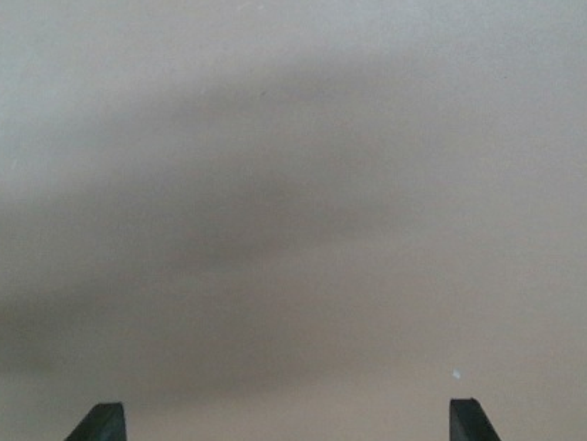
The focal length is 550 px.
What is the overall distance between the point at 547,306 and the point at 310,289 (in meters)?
0.216

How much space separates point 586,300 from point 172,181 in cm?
38.4

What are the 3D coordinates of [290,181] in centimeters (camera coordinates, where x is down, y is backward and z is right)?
(-3.4, -47.5, -0.2)

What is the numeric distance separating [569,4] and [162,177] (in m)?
0.358

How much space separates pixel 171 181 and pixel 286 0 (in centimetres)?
18.2

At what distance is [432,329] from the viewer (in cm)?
50.8

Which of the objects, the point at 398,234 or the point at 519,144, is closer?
the point at 519,144

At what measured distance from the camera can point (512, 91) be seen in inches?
16.80

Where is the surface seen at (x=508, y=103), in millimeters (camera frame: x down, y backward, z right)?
(-94, -430, 173)

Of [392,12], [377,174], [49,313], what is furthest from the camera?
[49,313]

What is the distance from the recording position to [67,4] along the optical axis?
446mm

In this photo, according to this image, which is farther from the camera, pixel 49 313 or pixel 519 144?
pixel 49 313

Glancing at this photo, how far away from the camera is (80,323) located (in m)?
0.551

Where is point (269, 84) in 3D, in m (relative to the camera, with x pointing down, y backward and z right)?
(-0.111, -0.449, -0.019)

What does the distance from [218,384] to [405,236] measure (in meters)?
0.241

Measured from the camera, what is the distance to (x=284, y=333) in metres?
0.528

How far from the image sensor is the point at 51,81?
470mm

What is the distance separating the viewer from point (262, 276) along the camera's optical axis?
510 millimetres

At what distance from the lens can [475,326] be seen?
1.647ft

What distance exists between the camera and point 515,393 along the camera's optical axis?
522 millimetres

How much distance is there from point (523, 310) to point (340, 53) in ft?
0.924

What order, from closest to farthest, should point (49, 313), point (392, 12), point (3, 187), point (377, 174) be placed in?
point (392, 12)
point (377, 174)
point (3, 187)
point (49, 313)

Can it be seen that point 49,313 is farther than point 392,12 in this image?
Yes
